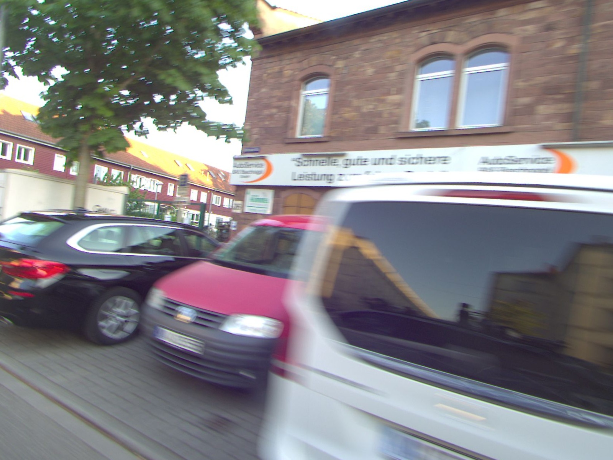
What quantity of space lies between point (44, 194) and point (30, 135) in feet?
81.9

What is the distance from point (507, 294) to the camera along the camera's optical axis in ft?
4.66

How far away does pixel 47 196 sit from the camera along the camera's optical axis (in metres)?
7.86

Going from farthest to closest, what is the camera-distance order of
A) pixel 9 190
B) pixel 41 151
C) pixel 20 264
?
pixel 41 151, pixel 9 190, pixel 20 264

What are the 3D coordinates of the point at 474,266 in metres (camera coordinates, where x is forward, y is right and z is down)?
(1.50, 0.66, 0.14)

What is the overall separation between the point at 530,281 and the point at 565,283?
0.11 meters

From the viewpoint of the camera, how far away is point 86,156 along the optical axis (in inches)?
275

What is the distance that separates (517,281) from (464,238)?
245 millimetres

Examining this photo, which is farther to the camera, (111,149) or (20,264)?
(111,149)

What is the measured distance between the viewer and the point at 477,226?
1555 millimetres

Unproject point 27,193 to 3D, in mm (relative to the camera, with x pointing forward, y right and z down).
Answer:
(7536, -5702, -712)

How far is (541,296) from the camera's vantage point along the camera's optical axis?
55.3 inches

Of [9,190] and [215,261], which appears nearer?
[215,261]

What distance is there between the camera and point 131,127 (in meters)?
7.44

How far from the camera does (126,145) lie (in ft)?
22.1

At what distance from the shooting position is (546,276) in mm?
1447

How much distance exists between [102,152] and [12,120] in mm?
27434

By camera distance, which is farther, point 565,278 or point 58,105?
point 58,105

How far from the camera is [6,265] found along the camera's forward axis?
3711mm

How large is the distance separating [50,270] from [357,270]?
3.48 metres

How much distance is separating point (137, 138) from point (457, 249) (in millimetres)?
8327

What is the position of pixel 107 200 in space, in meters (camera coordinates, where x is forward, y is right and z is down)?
(8.96, -4.80, -0.68)

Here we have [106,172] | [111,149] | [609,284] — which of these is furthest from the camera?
[106,172]
